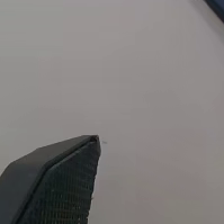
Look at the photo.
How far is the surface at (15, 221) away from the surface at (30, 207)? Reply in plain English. Around 0.3 centimetres.
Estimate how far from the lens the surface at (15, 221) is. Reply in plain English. Maybe 6.7 centimetres.
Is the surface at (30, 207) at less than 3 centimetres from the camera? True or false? False.
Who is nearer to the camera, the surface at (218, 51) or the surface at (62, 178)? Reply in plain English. That's the surface at (62, 178).
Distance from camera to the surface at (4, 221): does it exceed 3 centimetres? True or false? True.
